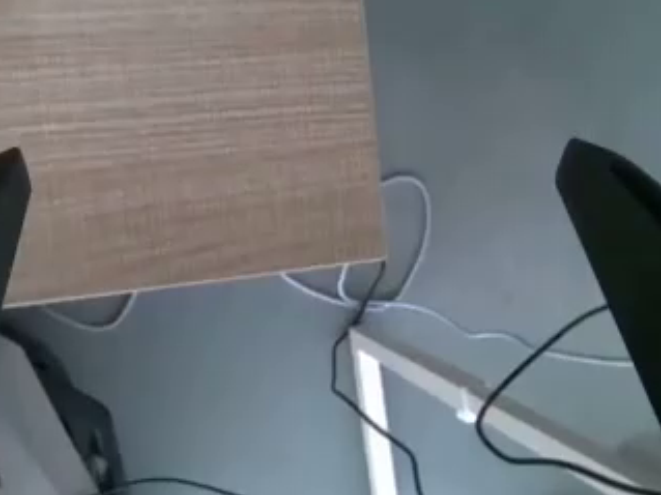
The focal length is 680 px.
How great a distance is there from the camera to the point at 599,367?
127.6 centimetres

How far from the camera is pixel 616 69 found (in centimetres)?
126.3

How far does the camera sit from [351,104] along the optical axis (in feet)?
1.110

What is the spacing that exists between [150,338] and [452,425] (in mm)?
528

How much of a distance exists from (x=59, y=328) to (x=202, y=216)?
0.733 metres

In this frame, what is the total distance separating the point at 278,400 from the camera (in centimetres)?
106.6

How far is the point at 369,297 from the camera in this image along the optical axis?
111.4 centimetres

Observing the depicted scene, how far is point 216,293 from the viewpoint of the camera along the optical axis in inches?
40.49

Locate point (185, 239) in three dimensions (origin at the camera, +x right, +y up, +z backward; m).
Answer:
(-0.069, 0.004, -0.314)

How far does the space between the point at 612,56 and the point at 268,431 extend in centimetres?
88.7

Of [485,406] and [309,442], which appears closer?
[485,406]

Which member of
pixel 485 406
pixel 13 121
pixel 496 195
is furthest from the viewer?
pixel 496 195

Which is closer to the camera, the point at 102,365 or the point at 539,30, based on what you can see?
the point at 102,365

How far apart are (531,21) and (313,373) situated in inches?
28.02

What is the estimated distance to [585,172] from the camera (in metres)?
0.118

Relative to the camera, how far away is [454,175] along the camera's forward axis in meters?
1.164

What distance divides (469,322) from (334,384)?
0.255m

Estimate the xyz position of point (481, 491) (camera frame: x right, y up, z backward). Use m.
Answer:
(0.248, -0.410, -1.210)

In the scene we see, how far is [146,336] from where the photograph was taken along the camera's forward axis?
3.263ft

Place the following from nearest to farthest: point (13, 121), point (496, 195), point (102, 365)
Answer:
point (13, 121) < point (102, 365) < point (496, 195)

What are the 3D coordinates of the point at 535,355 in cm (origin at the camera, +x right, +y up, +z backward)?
(34.0, -18.0, -121.5)

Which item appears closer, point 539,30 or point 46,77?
point 46,77
